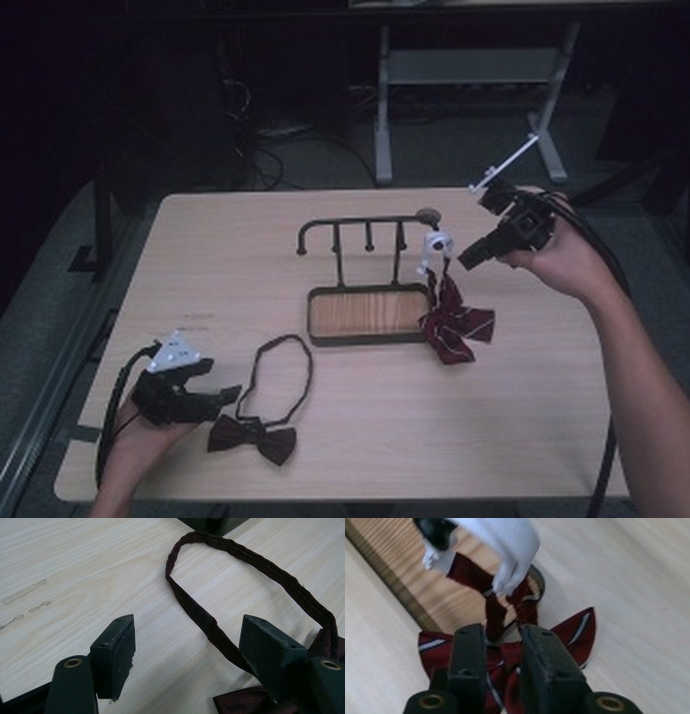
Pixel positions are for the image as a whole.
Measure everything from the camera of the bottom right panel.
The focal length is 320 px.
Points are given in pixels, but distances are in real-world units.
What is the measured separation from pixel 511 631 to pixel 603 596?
82 millimetres

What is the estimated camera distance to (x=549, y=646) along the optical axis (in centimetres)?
9.2

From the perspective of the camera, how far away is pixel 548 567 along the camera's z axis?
286 mm

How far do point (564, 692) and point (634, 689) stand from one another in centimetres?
20.9

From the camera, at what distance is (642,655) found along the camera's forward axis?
0.885 ft

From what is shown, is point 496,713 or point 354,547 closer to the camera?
point 496,713

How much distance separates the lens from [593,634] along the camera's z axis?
0.24 metres

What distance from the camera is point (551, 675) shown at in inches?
3.00

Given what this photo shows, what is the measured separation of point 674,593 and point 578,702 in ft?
0.77

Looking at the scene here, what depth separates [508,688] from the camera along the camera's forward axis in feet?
0.83

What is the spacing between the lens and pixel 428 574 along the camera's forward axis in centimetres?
27.6

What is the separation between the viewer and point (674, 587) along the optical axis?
11.04 inches

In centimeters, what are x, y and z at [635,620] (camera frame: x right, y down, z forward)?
(9.4, 0.4, 27.5)

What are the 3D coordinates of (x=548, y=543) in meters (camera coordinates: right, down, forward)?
(0.026, -0.063, 0.290)

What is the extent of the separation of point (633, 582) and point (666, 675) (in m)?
0.08
